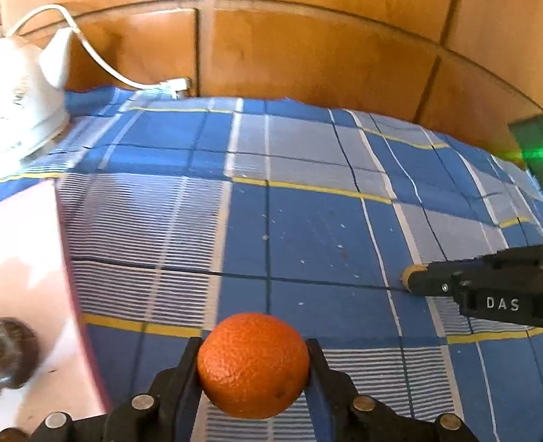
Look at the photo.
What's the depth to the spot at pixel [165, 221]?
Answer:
~231 millimetres
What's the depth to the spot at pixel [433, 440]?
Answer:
~56 millimetres
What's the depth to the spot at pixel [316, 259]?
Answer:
~227 millimetres
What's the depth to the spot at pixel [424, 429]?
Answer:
~60 millimetres
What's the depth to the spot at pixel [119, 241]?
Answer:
~208 millimetres
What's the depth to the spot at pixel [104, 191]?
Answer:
~246 millimetres
